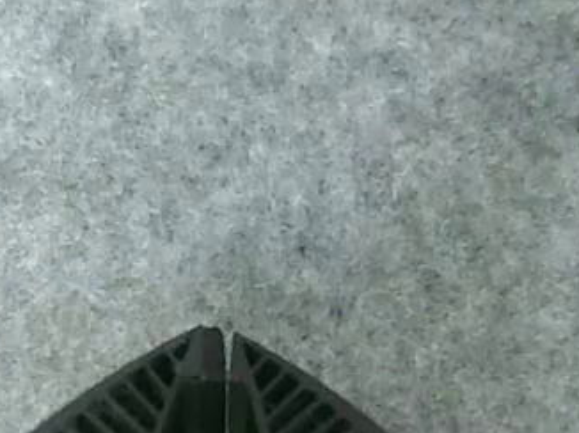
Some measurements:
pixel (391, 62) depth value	5.9 in
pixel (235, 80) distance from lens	5.8 in
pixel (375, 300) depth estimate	5.6 in
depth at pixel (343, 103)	5.8 in
